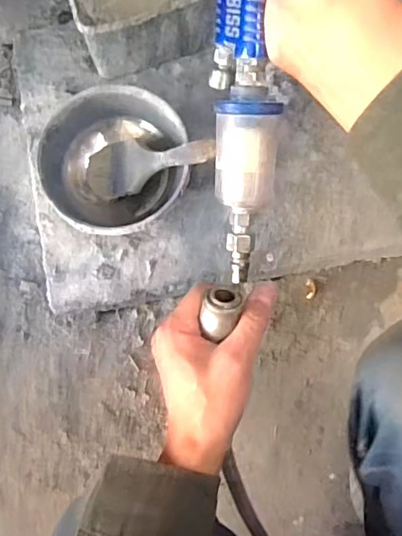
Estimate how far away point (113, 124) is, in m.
0.554
